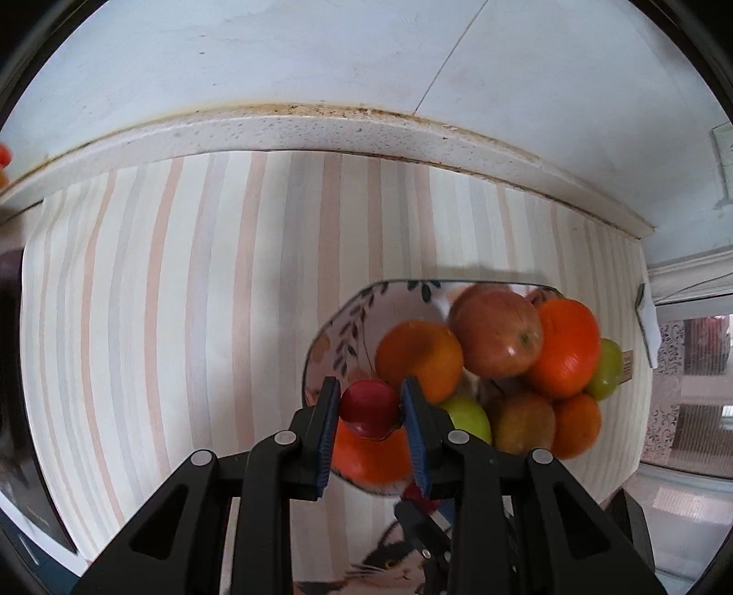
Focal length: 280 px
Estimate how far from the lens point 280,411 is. 0.191 m
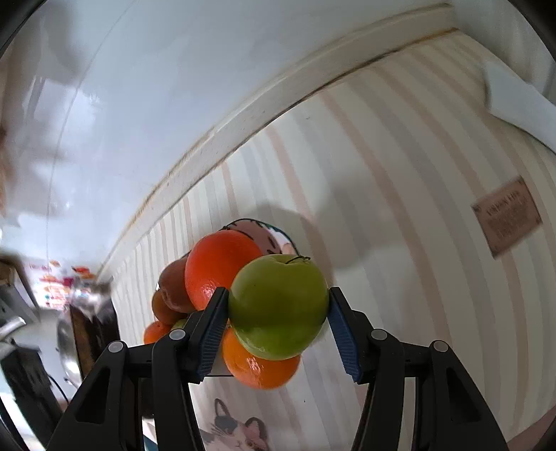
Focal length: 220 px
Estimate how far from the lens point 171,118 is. 0.230 m
